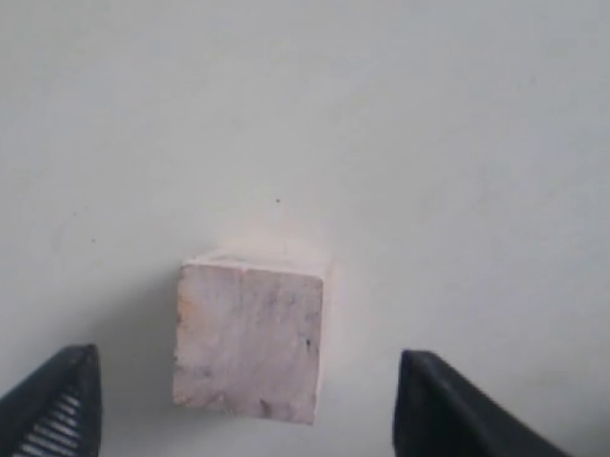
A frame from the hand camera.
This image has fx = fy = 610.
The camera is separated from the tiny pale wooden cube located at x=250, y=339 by 6.1 inches.
